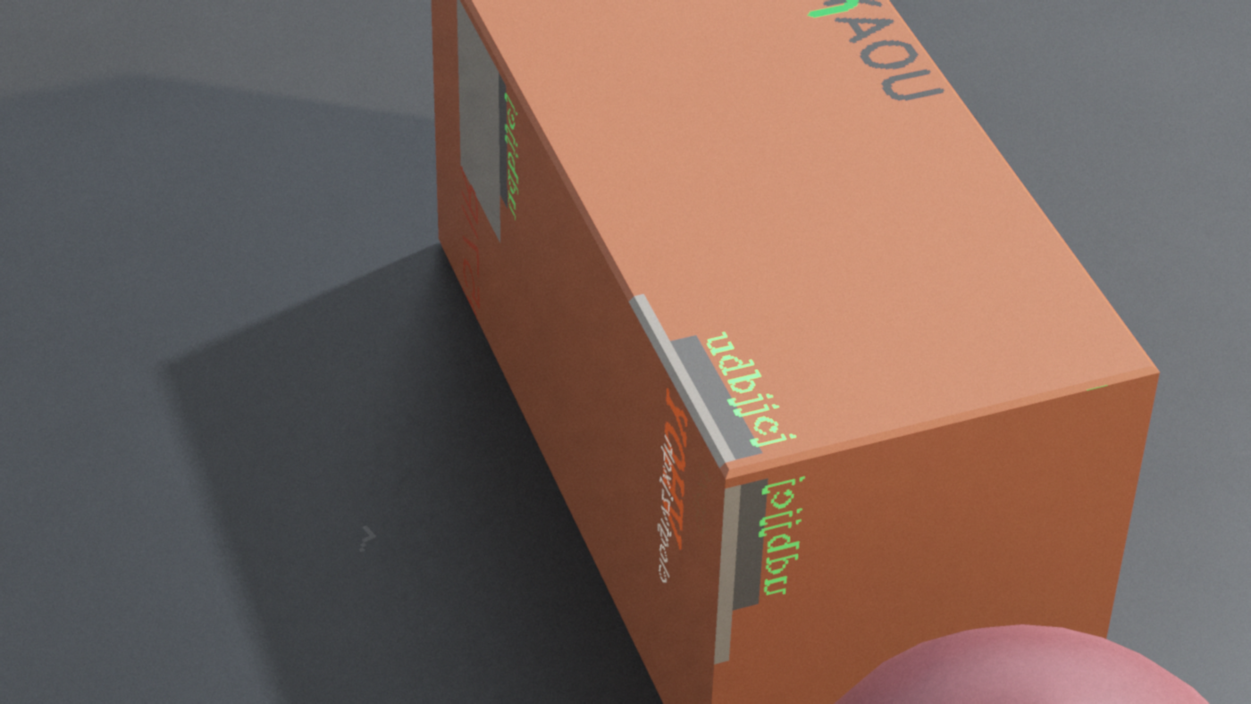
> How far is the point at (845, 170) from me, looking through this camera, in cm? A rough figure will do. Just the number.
42
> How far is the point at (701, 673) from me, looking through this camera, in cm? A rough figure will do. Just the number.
40
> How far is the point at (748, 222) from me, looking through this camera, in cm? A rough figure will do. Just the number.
41
